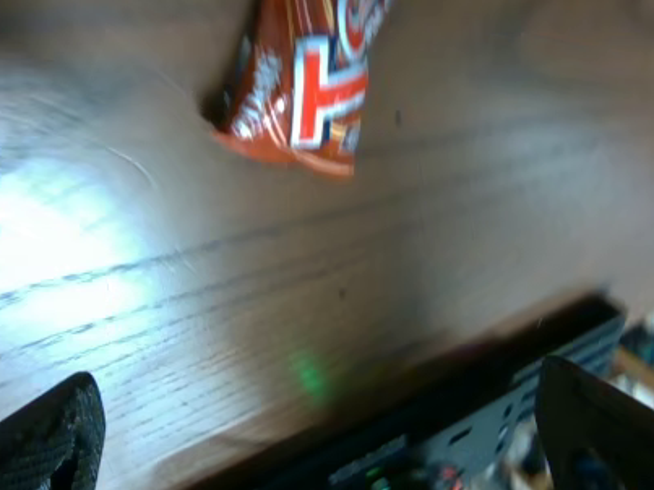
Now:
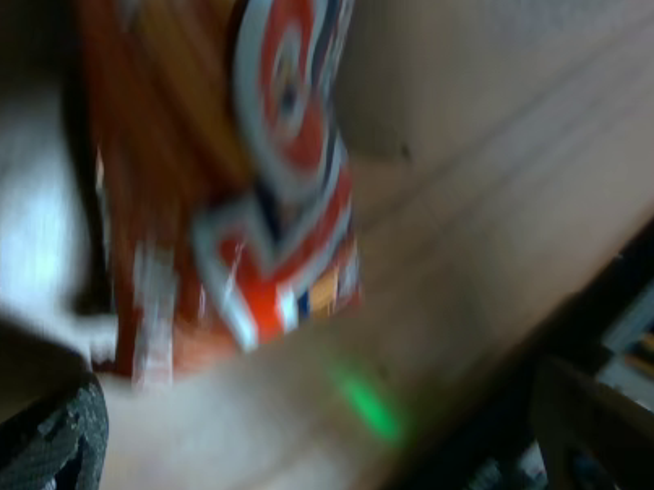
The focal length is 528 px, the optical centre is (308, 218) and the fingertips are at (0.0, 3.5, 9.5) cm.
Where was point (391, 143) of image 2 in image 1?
[391, 105]
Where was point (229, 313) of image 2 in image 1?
[295, 101]
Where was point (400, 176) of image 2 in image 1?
[390, 130]
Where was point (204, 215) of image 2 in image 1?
[305, 38]
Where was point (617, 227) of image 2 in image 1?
[540, 293]
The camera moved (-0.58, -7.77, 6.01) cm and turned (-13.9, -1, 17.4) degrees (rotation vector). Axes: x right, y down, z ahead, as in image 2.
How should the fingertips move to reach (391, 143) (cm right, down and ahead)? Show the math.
Same point in image 1: (391, 105)
Lens distortion: small
With the camera's turn undone = (391, 105) rotated by (13.9, 1, -17.4) degrees = (347, -62)
Shift in y = -62 - 143 = -205 px
Pixels from centre = -62 - 218 = -280 px
Depth = (focal length · move down - pixels from centre · move ahead) / shift = (528 · (-7.77) - (-280) · 6.01) / (-205) = (-4102.56 - (-1682.8)) / (-205) = -2419.76 / (-205) = 11.8 cm
Right of the camera = (x - centre x) · depth / focal length = (391 - 308) · 11.8 / 528 = 1.9 cm
Down from the camera = (y - centre y) · depth / focal length = (143 - 218) · 11.8 / 528 = -1.7 cm
From the fingertips = (right, down, depth) - fingertips = (1.9, -1.7, 11.8) - (0.0, 3.5, 9.5) = (1.9, -5.2, 2.3) cm
Between the fingers? no
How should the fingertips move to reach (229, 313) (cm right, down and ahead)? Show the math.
Same point in image 1: (295, 101)
Lens distortion: small
With the camera's turn undone = (295, 101) rotated by (13.9, 1, -17.4) degrees = (246, -33)
Shift in y = -33 - 313 = -346 px
Pixels from centre = -33 - 218 = -251 px
Depth = (focal length · move down - pixels from centre · move ahead) / shift = (528 · (-7.77) - (-251) · 6.01) / (-346) = (-4102.56 - (-1508.51)) / (-346) = -2594.05 / (-346) = 7.5 cm
Right of the camera = (x - centre x) · depth / focal length = (229 - 308) · 7.5 / 528 = -1.1 cm
Down from the camera = (y - centre y) · depth / focal length = (313 - 218) · 7.5 / 528 = 1.3 cm
From the fingertips = (right, down, depth) - fingertips = (-1.1, 1.3, 7.5) - (0.0, 3.5, 9.5) = (-1.1, -2.2, -2.0) cm
Between the fingers? no
